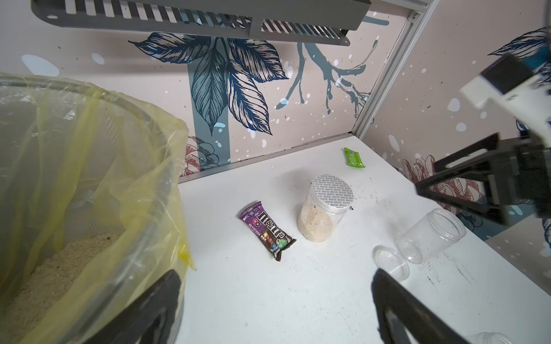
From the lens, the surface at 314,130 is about 70.9 cm away.
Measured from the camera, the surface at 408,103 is 65.6 cm away.
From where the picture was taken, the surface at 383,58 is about 65.0 cm away.
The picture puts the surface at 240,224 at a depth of 42.9 cm.
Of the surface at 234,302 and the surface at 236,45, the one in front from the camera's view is the surface at 234,302.
